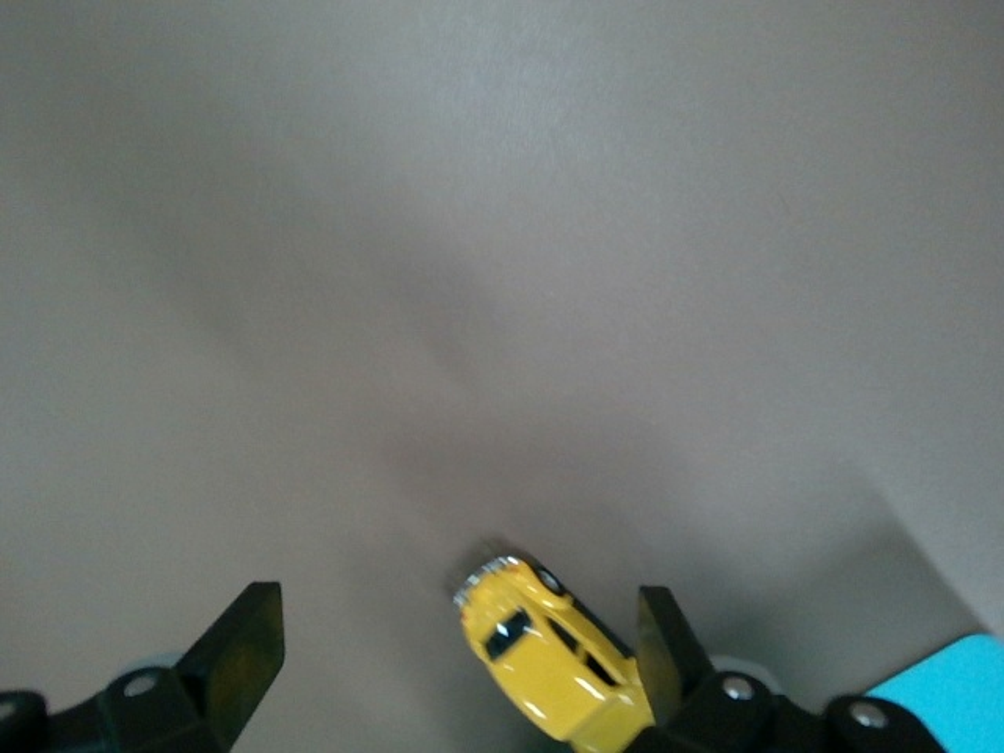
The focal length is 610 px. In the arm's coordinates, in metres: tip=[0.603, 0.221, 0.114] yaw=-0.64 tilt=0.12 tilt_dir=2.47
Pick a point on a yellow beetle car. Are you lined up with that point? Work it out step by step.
Yellow beetle car: at (542, 653)
Where the gripper would land: (508, 481)
Gap right in the picture ≈ 0.016 m
Gap up in the picture ≈ -0.065 m
Picture right, in the arm's axes = (cos(yaw), sin(yaw)) = (cos(-0.64), sin(-0.64)) = (0.802, -0.597)
Picture up, in the arm's axes = (-sin(yaw), cos(yaw)) = (0.597, 0.802)
Move = gap right × picture right + gap up × picture up = 0.016 × (0.802, -0.597) + (-0.065) × (0.597, 0.802) = (-0.026, -0.062) m
Goal = tip + move = (0.603, 0.221) + (-0.026, -0.062) = (0.577, 0.159) m
Length of the move = √((-0.026)² + (-0.062)²) = 0.067 m
Lined up (within 0.02 m)? 0.067 ≥ 0.02, so no
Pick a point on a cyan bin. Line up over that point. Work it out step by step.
Cyan bin: at (957, 691)
Where the gripper would land: (508, 481)
Gap right in the picture ≈ 0.197 m
Gap up in the picture ≈ -0.092 m
Picture right, in the arm's axes = (cos(yaw), sin(yaw)) = (cos(-0.64), sin(-0.64)) = (0.802, -0.597)
Picture up, in the arm's axes = (-sin(yaw), cos(yaw)) = (0.597, 0.802)
Move = gap right × picture right + gap up × picture up = 0.197 × (0.802, -0.597) + (-0.092) × (0.597, 0.802) = (0.103, -0.191) m
Goal = tip + move = (0.603, 0.221) + (0.103, -0.191) = (0.706, 0.030) m
Length of the move = √(0.103² + (-0.191)²) = 0.217 m
Lined up to begin with (within 0.02 m)? 0.217 ≥ 0.02, so no
